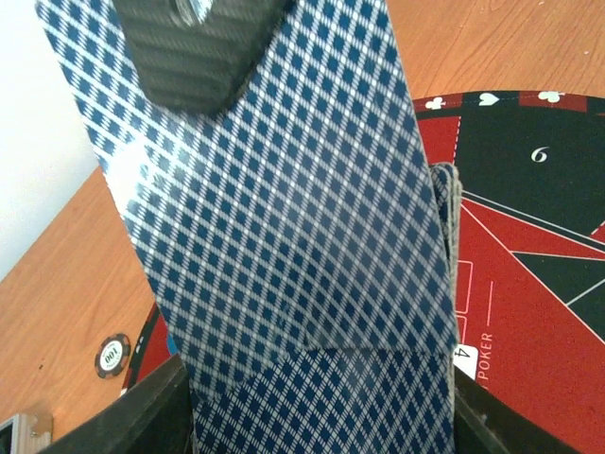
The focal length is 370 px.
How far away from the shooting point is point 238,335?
7.2cm

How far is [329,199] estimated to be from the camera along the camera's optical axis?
0.221 ft

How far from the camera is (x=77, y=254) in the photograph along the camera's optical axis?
17.01 inches

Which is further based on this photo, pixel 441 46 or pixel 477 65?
pixel 441 46

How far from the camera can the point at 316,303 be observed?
7.1cm

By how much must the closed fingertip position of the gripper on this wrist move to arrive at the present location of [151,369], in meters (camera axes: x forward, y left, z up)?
(0.213, 0.125, -0.084)

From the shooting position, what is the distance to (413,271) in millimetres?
68

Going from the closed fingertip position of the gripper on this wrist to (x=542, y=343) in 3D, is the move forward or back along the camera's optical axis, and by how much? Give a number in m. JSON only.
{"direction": "forward", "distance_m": 0.112}

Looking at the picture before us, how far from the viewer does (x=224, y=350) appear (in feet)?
0.24

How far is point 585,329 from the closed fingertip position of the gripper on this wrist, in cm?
19.1

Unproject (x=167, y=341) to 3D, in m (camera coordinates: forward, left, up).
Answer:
(0.316, 0.113, -0.097)

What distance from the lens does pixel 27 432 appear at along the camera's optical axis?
30.5 cm

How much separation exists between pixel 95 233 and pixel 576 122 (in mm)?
481

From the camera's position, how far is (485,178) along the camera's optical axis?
0.27 metres

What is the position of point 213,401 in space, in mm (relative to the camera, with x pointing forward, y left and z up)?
(75, 18, -35)

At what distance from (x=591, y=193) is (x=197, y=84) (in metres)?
0.27

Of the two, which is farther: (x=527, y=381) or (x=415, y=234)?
(x=527, y=381)

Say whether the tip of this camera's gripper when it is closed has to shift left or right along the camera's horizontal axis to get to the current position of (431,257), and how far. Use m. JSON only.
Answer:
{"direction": "right", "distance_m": 0.022}

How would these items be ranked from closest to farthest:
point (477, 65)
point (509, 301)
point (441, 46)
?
point (509, 301) → point (477, 65) → point (441, 46)

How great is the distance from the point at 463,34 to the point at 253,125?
1.187 feet

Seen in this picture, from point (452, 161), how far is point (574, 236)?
9.7 cm

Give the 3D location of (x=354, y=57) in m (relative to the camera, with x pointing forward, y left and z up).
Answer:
(0.064, -0.010, 0.029)

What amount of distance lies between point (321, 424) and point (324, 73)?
0.218 ft

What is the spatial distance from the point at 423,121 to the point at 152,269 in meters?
0.29

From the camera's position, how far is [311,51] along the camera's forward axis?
0.06 m

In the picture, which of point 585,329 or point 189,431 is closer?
point 189,431

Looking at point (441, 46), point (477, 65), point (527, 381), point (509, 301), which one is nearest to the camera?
point (527, 381)
